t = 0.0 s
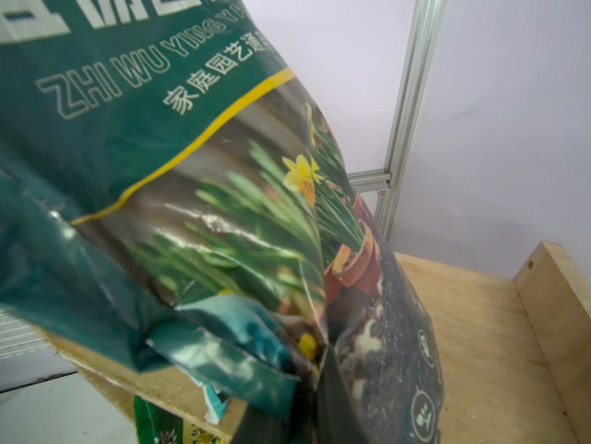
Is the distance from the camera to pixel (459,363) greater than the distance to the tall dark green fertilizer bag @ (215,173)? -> yes
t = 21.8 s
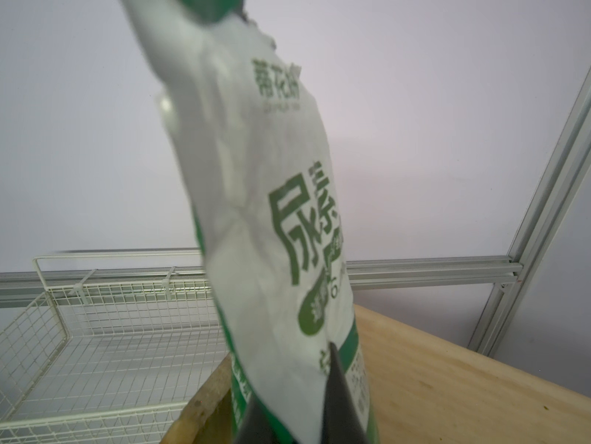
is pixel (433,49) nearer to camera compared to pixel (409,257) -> yes
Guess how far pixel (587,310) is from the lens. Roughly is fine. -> I'd say 0.35 m.
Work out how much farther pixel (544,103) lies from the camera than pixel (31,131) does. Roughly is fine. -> 0.06 m.
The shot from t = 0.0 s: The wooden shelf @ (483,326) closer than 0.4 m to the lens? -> yes
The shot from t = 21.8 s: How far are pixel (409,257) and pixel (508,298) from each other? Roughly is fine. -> About 0.21 m, straight-line.
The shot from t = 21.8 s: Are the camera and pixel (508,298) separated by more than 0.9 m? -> no
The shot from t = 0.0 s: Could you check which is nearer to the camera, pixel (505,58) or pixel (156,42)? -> The nearer one is pixel (156,42).
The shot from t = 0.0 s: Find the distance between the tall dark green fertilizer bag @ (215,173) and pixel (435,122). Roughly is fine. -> Around 0.43 m.
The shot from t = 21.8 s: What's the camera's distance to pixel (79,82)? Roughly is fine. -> Around 0.25 m.
